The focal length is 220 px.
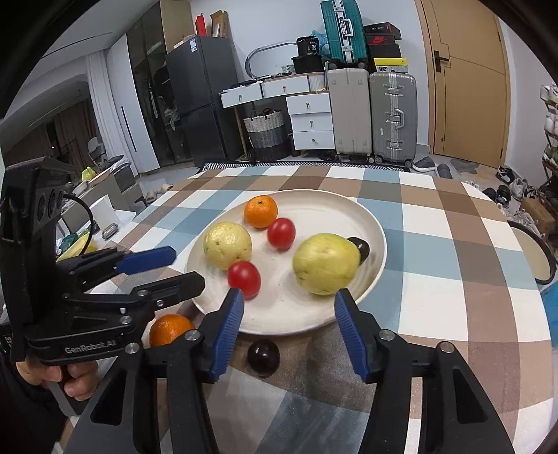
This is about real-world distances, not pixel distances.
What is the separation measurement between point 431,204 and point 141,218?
0.541m

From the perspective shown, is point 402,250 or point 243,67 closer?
point 402,250

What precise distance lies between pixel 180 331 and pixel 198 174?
18.78 inches

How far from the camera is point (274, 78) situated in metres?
1.478

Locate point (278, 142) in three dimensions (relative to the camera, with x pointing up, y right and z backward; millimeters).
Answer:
(938, -100, -1881)

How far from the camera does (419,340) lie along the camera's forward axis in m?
0.129

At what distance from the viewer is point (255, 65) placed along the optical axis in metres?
1.794

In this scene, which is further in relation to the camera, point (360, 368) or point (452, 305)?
point (452, 305)

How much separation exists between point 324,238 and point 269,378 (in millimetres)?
112

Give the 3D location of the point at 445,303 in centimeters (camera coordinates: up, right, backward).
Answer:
(-5.5, 13.9, -14.6)

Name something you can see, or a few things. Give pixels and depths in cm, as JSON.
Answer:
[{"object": "dark plum", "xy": [263, 357], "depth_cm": 12.4}]

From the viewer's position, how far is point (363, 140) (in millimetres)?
1565

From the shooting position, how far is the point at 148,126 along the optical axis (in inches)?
97.72

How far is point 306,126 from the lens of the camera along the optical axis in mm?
1667

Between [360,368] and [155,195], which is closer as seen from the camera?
[360,368]

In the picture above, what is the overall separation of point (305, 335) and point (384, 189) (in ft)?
0.852

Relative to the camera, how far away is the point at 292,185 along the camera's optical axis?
0.357 m

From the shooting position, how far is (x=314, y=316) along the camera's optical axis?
0.161 metres
